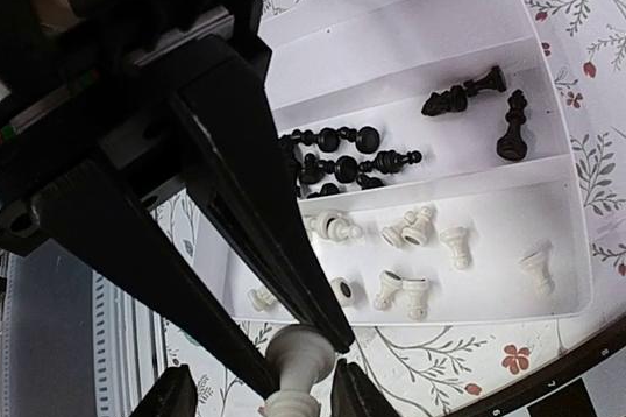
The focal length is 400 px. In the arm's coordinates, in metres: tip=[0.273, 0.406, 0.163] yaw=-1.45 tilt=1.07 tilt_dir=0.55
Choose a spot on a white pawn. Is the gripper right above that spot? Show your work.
White pawn: pixel (389, 280)
Spot straight below the gripper: (260, 382)
Gap right in the picture ≈ -0.011 m (measured parallel to the ground, though from here the point appears right of the landing spot)
Gap up in the picture ≈ 0.053 m
Picture right, in the arm's axes = (cos(yaw), sin(yaw)) = (cos(-1.45), sin(-1.45)) = (0.121, -0.993)
Picture up, in the arm's axes = (-sin(yaw), cos(yaw)) = (0.993, 0.121)
Move = gap right · picture right + gap up · picture up = -0.011 · (0.121, -0.993) + 0.053 · (0.993, 0.121) = (0.051, 0.017) m
Goal = tip + move = (0.273, 0.406) + (0.051, 0.017) = (0.324, 0.423) m
Length of the move = √(0.051² + 0.017²) = 0.054 m
Lined up (within 0.02 m)? 0.054 ≥ 0.02, so no
